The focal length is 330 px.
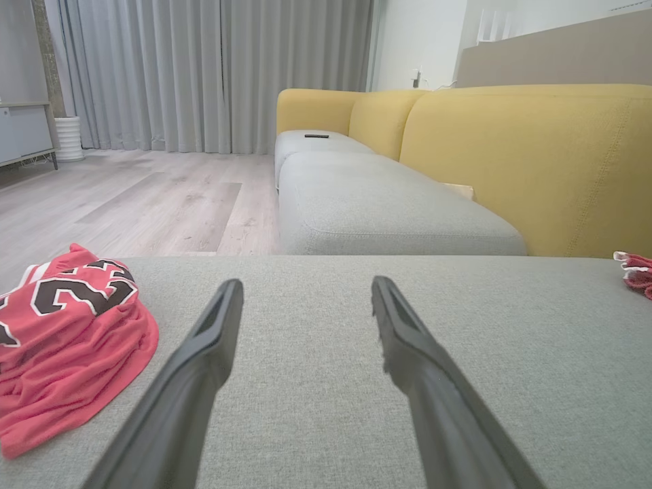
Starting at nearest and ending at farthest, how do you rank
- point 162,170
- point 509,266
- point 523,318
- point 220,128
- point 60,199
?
point 523,318
point 509,266
point 60,199
point 162,170
point 220,128

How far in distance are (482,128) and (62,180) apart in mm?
2587

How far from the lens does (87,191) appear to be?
2.002m

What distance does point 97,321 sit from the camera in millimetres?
252

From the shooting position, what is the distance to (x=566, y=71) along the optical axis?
3.788 feet

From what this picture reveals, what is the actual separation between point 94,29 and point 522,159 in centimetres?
396.2

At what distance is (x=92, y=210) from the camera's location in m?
1.709

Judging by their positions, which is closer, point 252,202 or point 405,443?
point 405,443

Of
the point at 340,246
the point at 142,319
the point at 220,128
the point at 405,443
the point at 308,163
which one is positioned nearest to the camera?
the point at 405,443

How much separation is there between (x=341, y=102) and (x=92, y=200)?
1.985 m

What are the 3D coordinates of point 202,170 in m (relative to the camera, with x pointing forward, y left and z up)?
(2.792, 1.047, 0.633)

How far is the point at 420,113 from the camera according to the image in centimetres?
155.3

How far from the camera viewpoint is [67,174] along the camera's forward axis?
2378mm

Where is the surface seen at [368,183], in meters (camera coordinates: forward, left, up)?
(1.027, -0.128, 0.186)

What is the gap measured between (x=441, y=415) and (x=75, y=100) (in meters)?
4.361

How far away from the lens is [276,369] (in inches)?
11.08

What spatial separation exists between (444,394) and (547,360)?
1.049 feet

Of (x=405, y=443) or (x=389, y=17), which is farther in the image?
(x=389, y=17)

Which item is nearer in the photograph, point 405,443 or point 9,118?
point 405,443

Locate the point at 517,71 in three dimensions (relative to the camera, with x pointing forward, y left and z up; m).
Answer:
(1.391, -0.776, 0.700)

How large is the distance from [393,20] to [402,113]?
1603 mm

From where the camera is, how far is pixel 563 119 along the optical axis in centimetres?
79.3

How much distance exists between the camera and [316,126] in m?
2.880
